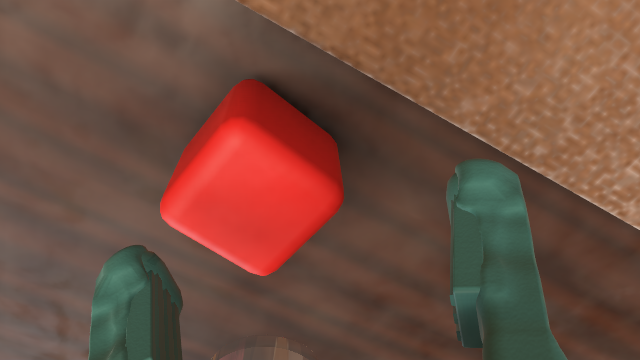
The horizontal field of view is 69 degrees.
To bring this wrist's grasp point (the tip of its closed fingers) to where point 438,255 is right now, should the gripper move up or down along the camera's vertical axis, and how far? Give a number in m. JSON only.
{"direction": "down", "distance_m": 0.023}

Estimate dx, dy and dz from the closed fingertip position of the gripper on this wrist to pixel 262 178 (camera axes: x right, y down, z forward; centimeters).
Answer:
(-1.5, -1.5, 2.6)

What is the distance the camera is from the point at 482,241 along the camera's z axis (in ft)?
0.300

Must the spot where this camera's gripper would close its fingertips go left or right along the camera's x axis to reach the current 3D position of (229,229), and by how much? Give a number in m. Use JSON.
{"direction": "left", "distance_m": 0.027}

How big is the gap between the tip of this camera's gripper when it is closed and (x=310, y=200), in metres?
0.032

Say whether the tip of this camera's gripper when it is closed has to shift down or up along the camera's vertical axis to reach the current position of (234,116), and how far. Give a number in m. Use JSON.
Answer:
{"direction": "up", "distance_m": 0.034}

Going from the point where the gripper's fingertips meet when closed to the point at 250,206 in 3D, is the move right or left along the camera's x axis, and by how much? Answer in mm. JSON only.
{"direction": "left", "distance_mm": 19}

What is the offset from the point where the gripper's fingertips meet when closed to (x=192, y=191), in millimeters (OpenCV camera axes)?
(-38, -11, 28)

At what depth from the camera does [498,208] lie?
0.320 feet

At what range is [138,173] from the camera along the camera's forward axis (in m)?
0.202

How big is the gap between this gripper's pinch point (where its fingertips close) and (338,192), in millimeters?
37

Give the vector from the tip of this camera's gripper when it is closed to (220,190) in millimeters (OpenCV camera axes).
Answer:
(-28, -11, 27)

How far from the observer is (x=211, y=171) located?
146 millimetres

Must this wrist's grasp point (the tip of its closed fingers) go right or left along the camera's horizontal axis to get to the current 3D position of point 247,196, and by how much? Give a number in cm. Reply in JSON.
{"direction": "left", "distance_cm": 2.0}

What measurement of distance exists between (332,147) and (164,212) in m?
0.066

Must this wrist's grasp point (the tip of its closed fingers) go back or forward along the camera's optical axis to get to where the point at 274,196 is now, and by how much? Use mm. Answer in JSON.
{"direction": "forward", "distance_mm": 29}

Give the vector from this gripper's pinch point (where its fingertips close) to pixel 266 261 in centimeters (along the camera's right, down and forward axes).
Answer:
(-1.5, 1.4, 4.3)

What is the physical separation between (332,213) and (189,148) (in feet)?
0.198

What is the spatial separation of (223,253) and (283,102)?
0.060m

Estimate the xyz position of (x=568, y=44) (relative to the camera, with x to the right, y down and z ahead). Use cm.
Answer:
(9.2, -5.0, 17.2)
